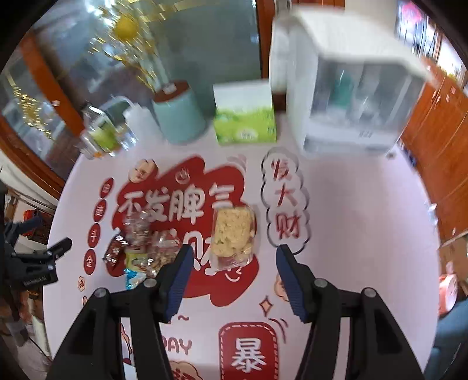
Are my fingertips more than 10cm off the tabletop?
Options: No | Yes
Yes
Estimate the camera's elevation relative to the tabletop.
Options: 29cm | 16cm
29cm
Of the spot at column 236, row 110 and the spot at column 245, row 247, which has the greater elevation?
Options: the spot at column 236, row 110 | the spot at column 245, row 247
the spot at column 236, row 110
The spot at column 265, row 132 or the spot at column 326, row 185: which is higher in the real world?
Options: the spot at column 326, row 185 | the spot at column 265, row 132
the spot at column 265, row 132
